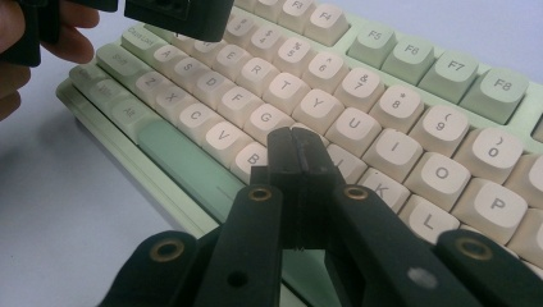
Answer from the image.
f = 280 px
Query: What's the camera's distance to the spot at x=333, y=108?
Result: 12.2 cm.
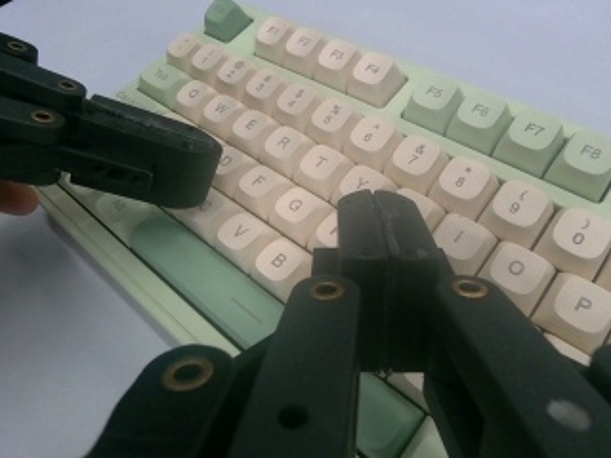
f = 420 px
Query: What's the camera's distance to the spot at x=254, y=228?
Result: 14.4 cm.
